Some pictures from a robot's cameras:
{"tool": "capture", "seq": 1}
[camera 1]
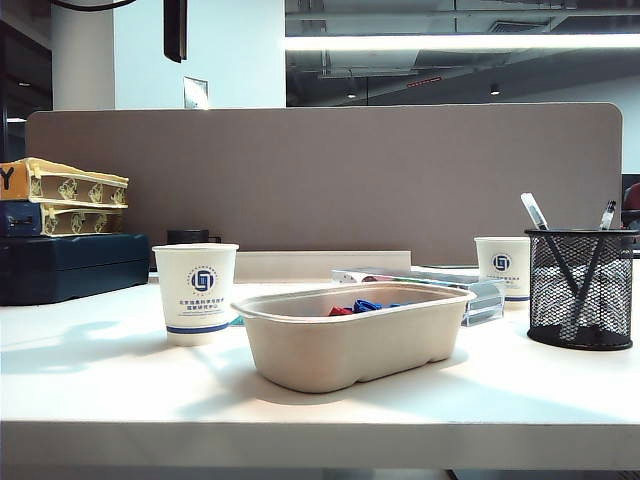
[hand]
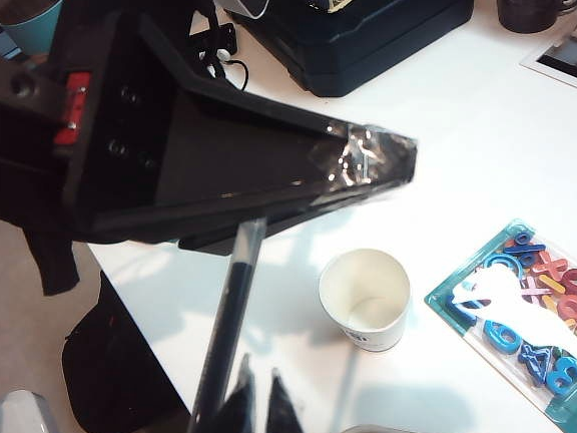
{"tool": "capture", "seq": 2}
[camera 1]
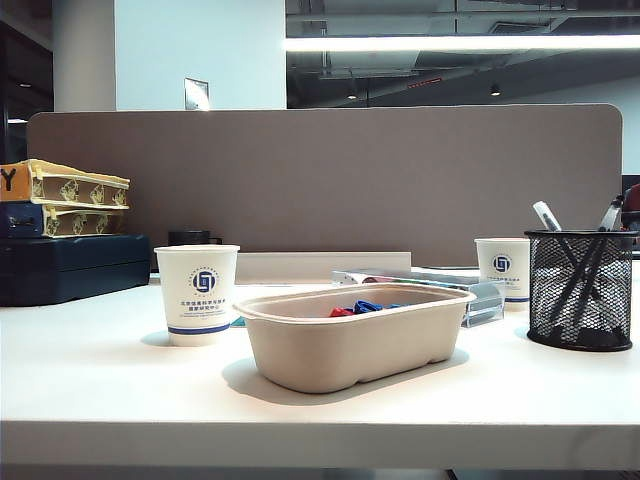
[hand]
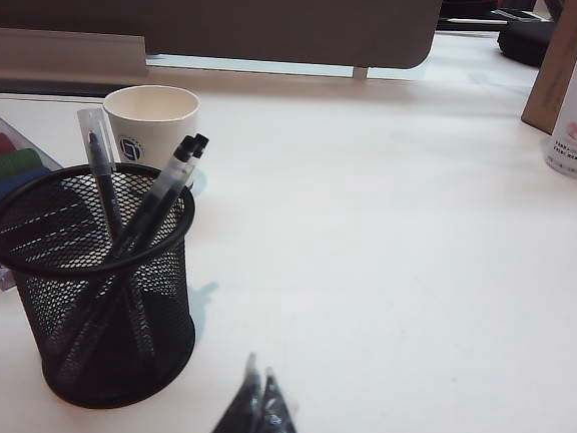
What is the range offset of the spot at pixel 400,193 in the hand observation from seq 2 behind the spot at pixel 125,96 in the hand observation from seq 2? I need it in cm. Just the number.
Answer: 6.2
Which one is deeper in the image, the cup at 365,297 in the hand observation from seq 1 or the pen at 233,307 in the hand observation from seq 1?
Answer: cup
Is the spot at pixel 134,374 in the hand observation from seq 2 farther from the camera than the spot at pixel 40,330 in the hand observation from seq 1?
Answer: no
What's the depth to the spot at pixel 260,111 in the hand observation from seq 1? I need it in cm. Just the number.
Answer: 12.3
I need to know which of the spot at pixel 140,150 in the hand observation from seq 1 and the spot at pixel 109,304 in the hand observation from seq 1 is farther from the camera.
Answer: spot at pixel 109,304 in the hand observation from seq 1
